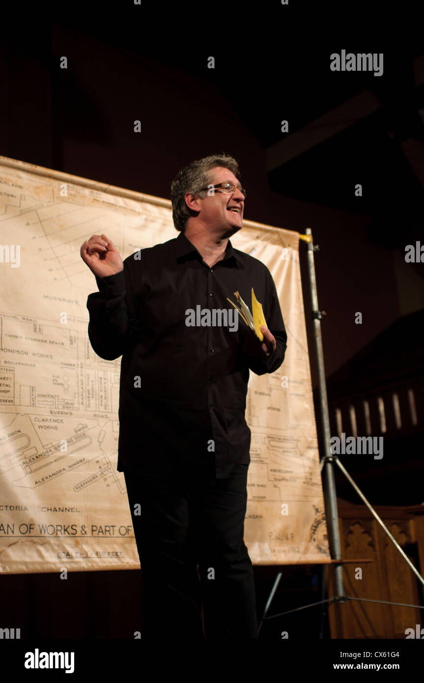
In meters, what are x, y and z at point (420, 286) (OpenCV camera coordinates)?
(2.29, -0.61, 6.93)

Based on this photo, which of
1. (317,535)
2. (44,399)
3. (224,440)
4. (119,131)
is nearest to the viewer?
(224,440)

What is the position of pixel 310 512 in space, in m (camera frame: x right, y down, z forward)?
(0.45, 0.79, 2.91)

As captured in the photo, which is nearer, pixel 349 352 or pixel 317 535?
pixel 317 535

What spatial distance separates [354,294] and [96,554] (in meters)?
4.51

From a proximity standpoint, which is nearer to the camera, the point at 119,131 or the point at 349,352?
the point at 119,131

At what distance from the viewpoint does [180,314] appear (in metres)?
1.62

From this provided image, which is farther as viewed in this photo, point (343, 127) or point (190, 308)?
point (343, 127)

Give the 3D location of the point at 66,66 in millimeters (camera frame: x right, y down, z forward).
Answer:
(-912, -1727, 3955)

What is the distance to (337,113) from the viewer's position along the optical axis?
5.55 metres

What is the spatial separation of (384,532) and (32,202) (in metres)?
2.23

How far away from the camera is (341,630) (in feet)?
9.55

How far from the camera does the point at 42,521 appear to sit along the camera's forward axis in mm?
2307

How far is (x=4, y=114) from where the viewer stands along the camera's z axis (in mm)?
3576

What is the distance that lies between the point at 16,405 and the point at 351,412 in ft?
16.0

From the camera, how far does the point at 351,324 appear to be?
6.22 metres

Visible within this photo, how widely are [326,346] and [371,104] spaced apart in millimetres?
2157

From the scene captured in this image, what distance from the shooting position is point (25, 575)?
10.1 ft

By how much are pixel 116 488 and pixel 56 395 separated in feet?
1.45

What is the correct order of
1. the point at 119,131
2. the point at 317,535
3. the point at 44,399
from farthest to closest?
the point at 119,131, the point at 317,535, the point at 44,399

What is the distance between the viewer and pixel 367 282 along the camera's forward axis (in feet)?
21.5

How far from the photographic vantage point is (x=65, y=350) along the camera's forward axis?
8.35 ft

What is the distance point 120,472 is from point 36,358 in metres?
0.59
